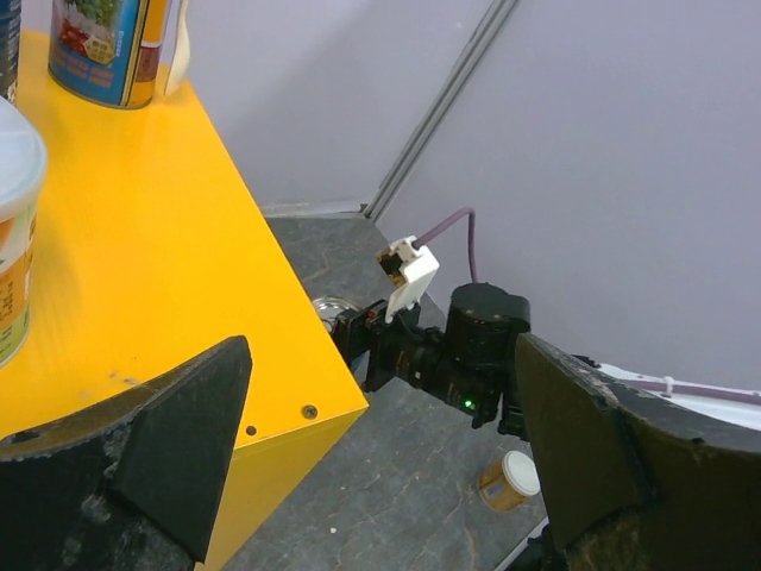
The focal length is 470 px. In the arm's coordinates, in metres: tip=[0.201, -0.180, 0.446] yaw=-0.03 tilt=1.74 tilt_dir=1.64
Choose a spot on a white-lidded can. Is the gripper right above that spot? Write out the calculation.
White-lidded can: pixel (21, 148)
Where the gripper would land: (277, 475)
Gap right in the picture: about -0.122 m
Gap up in the picture: about 0.033 m
Picture right, in the arm's axes = (cos(yaw), sin(yaw)) = (cos(-0.03), sin(-0.03)) = (1.000, -0.030)
Picture up, in the arm's axes = (-sin(yaw), cos(yaw)) = (0.030, 1.000)
Move = gap right * picture right + gap up * picture up = -0.122 * (1.000, -0.030) + 0.033 * (0.030, 1.000) = (-0.121, 0.037) m
New position = tip + move = (0.201, -0.180) + (-0.121, 0.037) = (0.080, -0.143) m
Distance to move = sqrt((-0.121)^2 + 0.037^2) = 0.127 m
Lined up (within 0.02 m)? 0.127 >= 0.02, so no
